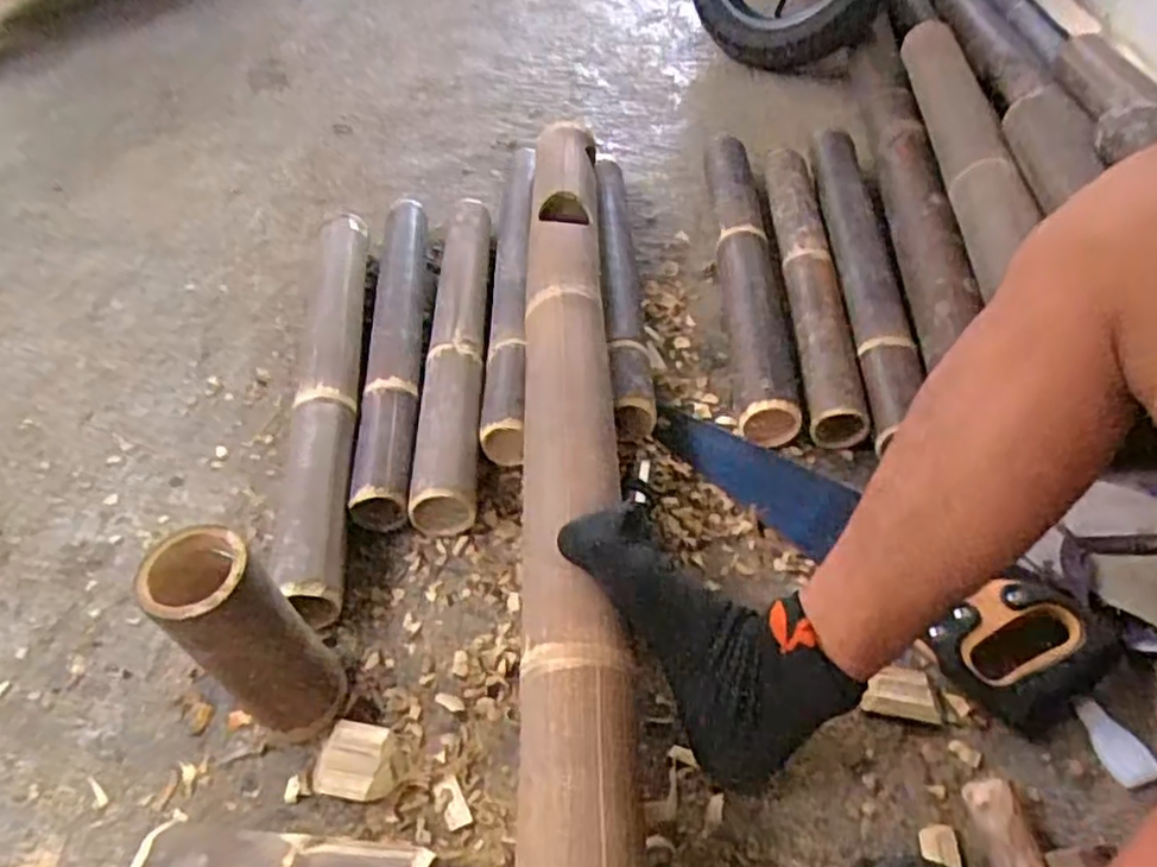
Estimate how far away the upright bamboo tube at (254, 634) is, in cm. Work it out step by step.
Opposite edges: (157, 543), (334, 719)
Physical size ~ 18.6 cm
Size in pixels = sqrt((334 - 157)**2 + (719 - 543)**2) = 250 px
Focal length ~ 810 px
Distance from the camera = focal length * physical size / size in pixels = 810 * 18.6 / 250 = 60.3 cm
